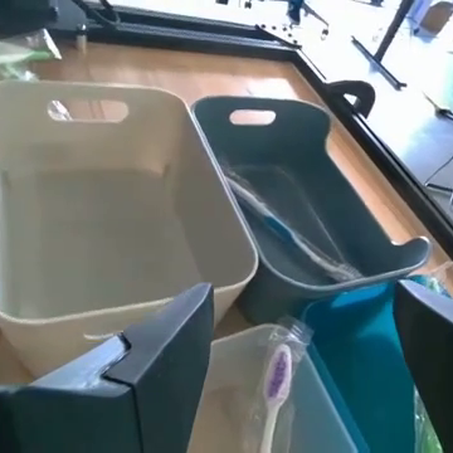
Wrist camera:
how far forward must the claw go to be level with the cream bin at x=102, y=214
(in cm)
20.9 cm
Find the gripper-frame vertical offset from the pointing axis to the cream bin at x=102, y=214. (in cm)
4.9 cm down
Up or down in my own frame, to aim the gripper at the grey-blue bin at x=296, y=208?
down
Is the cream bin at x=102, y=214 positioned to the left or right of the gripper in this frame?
left
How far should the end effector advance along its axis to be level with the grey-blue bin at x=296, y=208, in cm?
28.4 cm
